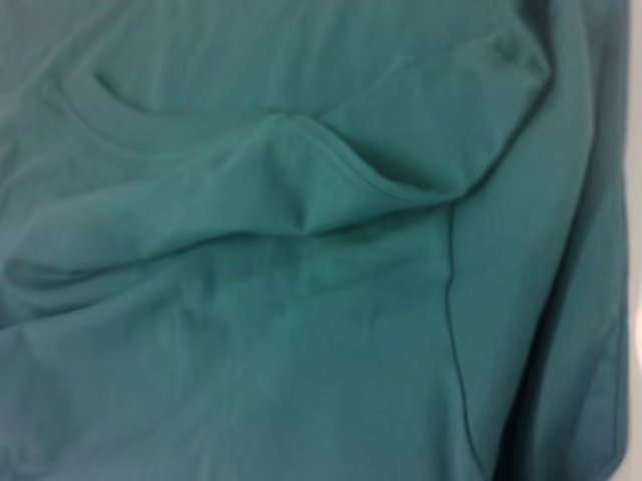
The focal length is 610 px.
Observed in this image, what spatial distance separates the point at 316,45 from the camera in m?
0.32

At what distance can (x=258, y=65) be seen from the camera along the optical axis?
0.33 meters

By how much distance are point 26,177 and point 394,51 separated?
250 millimetres

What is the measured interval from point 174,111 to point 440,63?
0.16 meters

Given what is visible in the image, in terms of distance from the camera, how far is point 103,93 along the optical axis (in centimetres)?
38.6

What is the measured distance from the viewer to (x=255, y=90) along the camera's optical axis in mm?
326

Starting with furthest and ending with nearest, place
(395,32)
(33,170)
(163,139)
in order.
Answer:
(33,170) → (163,139) → (395,32)

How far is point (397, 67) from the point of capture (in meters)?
0.29

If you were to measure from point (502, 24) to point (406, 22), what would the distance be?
0.05 m

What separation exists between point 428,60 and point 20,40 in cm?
33.9

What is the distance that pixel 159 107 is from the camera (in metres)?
0.36

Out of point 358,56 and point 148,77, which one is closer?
point 358,56

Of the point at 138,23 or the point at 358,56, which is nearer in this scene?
the point at 358,56

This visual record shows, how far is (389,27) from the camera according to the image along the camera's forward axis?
0.975ft

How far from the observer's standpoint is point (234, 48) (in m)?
0.34

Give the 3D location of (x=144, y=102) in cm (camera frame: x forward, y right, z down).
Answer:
(36.3, -10.8, -8.4)

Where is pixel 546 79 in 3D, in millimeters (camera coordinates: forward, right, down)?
(257, 92, -69)

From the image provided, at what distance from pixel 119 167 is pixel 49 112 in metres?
0.09

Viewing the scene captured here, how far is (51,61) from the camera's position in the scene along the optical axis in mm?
431

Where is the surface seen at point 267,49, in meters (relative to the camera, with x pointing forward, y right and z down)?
(0.332, -0.032, -0.105)

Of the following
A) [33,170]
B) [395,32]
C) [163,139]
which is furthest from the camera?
[33,170]

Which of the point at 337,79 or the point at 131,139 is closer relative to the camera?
the point at 337,79

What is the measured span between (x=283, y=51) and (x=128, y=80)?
0.370ft
